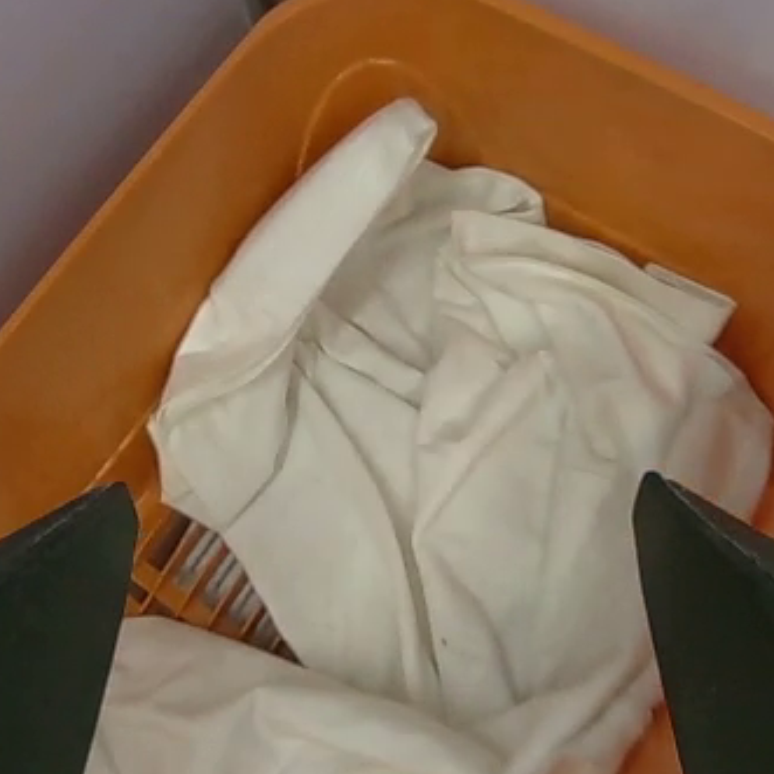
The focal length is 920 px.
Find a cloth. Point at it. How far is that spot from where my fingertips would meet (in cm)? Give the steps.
Where the fingertips would meet: at (379, 507), depth ~ 14.9 cm
Cloth: at (426, 394), depth ~ 43.1 cm
Forward = object depth - fingertip depth = 43.1 - 14.9 = 28.2 cm
Right of the fingertips ~ 1.9 cm
Down from the fingertips ~ -1.8 cm
Total distance = sqrt(forward**2 + right**2 + down**2) = sqrt(28.2**2 + 1.9**2 + (-1.8)**2) = 28.3 cm
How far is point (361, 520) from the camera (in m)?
0.43
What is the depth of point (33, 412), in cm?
35.8
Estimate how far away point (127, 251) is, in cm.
35.3
